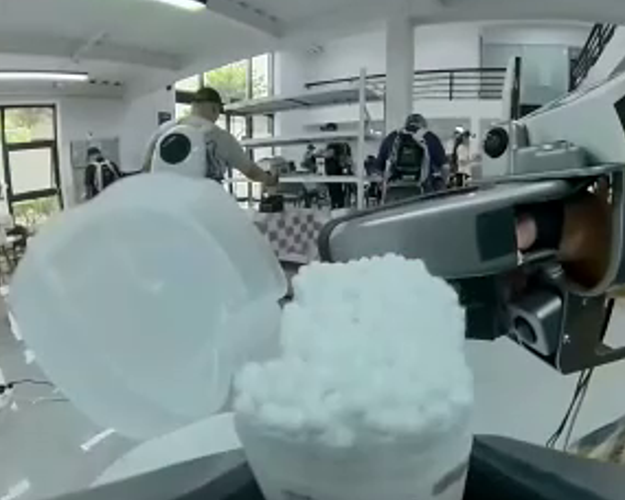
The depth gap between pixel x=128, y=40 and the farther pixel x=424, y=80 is 4.38 metres.
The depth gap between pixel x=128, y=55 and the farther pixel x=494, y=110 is 3.38 metres.
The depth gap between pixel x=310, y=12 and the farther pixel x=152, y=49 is 0.79 metres.
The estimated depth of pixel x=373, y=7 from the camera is 3.05 metres.
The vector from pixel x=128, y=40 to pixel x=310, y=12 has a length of 2.28 metres.
